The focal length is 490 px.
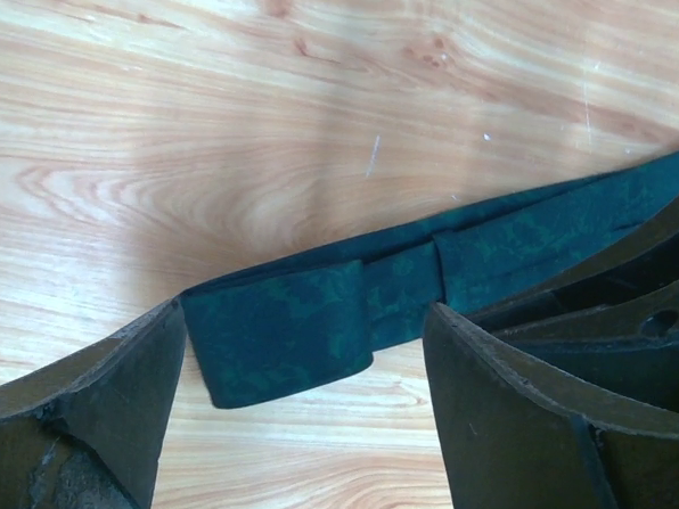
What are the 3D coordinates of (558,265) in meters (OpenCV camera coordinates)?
(0.127, 0.007, 0.294)

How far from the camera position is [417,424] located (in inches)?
11.33

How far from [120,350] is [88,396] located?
20mm

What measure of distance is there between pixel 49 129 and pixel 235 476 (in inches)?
7.63

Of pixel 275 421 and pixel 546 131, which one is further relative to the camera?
pixel 546 131

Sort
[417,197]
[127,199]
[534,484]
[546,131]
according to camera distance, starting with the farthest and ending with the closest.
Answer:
[546,131]
[417,197]
[127,199]
[534,484]

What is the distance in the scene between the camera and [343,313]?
8.39 inches

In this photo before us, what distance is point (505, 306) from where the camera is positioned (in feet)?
0.587

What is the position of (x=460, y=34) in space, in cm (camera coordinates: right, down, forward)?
(6.7, -12.2, 27.7)

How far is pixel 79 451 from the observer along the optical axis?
76 millimetres

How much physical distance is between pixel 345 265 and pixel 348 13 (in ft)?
0.443

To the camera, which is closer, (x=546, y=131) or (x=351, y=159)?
(x=351, y=159)

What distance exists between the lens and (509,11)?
0.286m

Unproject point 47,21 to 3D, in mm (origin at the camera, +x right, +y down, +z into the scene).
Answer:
(-130, -104, 209)

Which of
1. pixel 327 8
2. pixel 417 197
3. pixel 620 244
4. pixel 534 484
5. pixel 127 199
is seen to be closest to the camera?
pixel 534 484

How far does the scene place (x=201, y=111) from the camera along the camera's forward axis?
234 millimetres

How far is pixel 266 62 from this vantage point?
24.3 centimetres

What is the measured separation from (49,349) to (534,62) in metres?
0.304

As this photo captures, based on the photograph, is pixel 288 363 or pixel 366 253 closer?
pixel 288 363

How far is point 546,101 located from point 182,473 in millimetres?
291

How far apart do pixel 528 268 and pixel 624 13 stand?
0.570 feet

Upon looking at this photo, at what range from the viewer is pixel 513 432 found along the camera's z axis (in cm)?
8.8

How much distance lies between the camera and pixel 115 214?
22.5 centimetres
